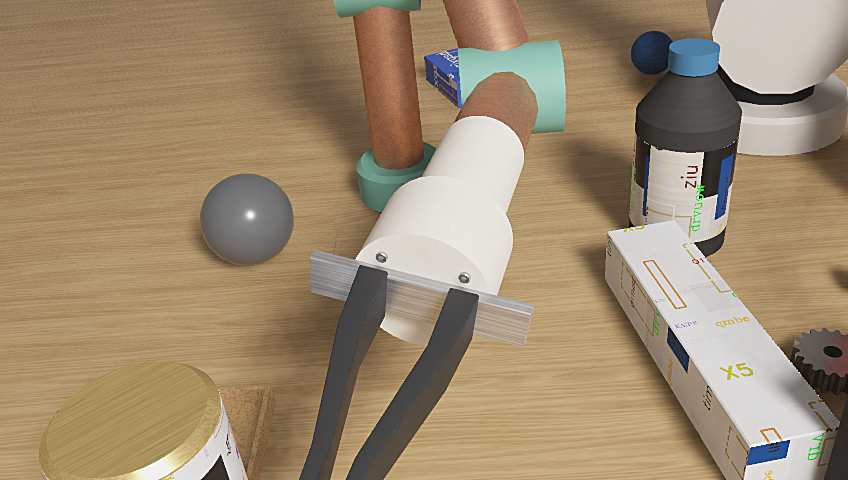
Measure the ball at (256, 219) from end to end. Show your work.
Actual size ~ 6.4 cm
Edges: (200, 219), (293, 219)
Size in pixels = 293 - 200 = 93 px
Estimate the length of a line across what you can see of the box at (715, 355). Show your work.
Actual size ~ 5.8 cm
Edges: (673, 390), (757, 321)
Size in pixels = sqrt((757 - 673)**2 + (390 - 321)**2) = 109 px
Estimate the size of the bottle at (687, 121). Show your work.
Actual size ~ 11.5 cm
Edges: (675, 219), (698, 38)
Size in pixels = sqrt((698 - 675)**2 + (219 - 38)**2) = 182 px
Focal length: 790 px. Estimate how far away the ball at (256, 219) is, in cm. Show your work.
Depth = focal length * actual size / size in pixels = 790 * 6.4 / 93 = 54.4 cm
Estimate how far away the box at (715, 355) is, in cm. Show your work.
Depth = focal length * actual size / size in pixels = 790 * 5.8 / 109 = 42.0 cm
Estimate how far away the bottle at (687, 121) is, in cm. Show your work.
Depth = focal length * actual size / size in pixels = 790 * 11.5 / 182 = 49.9 cm
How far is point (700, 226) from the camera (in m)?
0.53
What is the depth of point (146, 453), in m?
0.28
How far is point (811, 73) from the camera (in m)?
0.61
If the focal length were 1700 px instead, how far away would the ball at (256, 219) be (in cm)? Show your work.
Depth = focal length * actual size / size in pixels = 1700 * 6.4 / 93 = 117.0 cm
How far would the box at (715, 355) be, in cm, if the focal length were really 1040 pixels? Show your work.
Depth = focal length * actual size / size in pixels = 1040 * 5.8 / 109 = 55.3 cm
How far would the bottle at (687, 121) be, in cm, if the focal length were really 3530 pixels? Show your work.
Depth = focal length * actual size / size in pixels = 3530 * 11.5 / 182 = 223.0 cm
